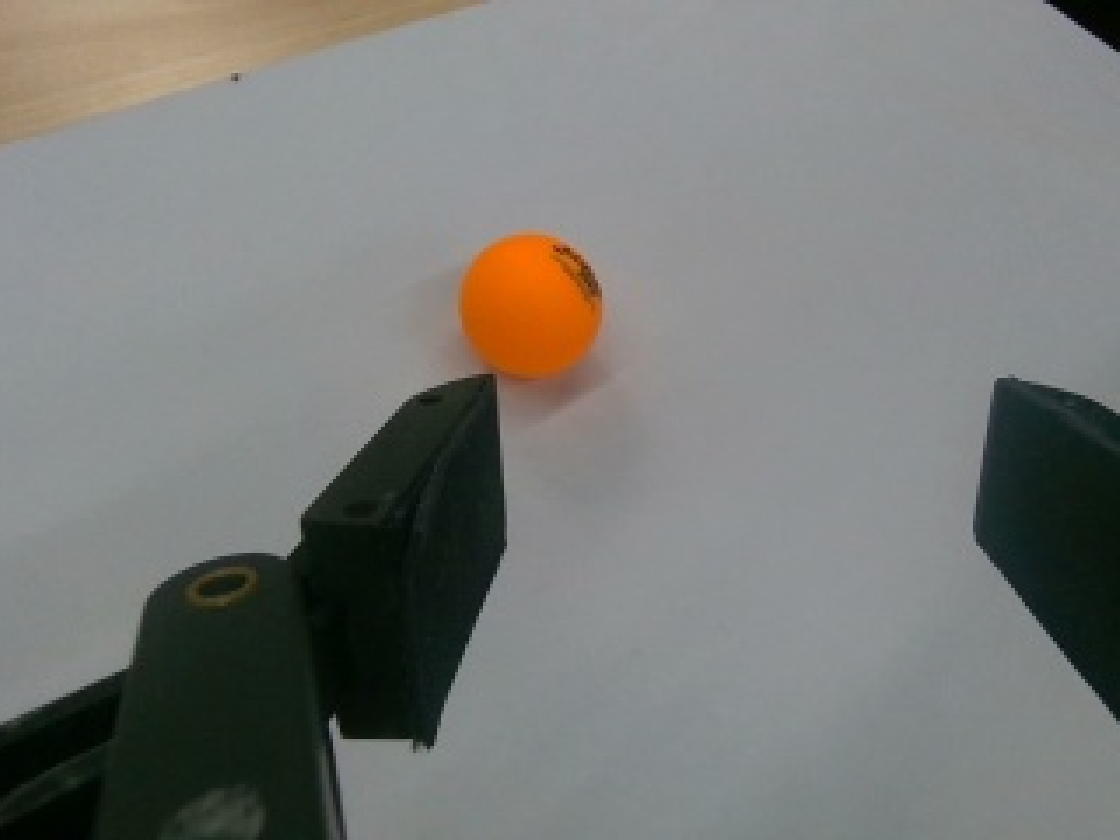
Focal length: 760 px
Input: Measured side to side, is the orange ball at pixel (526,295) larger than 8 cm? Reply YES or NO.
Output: NO.
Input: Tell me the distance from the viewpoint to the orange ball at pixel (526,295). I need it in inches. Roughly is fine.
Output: ~8 in.
